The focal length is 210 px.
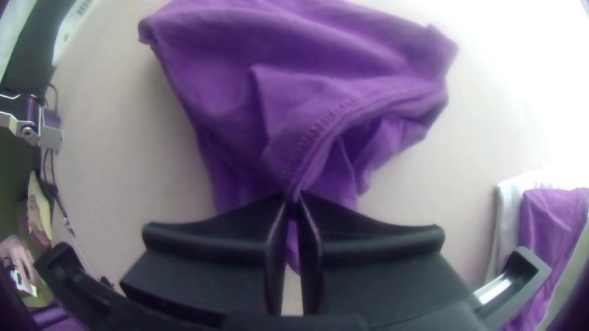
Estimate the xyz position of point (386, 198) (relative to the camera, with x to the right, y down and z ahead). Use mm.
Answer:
(86, 54, 180)

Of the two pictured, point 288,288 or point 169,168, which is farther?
point 169,168

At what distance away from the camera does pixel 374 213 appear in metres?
0.179

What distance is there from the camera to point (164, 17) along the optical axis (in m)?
0.132

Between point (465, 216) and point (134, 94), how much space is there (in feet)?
1.426

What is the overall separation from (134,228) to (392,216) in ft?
0.982

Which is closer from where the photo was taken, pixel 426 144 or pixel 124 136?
pixel 426 144

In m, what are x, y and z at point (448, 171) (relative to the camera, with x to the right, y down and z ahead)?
(0.161, 0.033, 0.178)

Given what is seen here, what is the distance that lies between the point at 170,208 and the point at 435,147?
28.8cm

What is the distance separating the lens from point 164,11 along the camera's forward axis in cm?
13.6

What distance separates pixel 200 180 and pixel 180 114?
0.250ft

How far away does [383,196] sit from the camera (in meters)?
0.180

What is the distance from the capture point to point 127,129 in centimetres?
20.9

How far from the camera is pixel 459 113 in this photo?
7.27 inches

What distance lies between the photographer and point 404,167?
18.3cm

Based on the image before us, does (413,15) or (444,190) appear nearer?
(444,190)

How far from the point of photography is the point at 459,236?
16.5 centimetres

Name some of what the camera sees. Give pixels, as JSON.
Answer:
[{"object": "t-shirt", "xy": [294, 37]}]
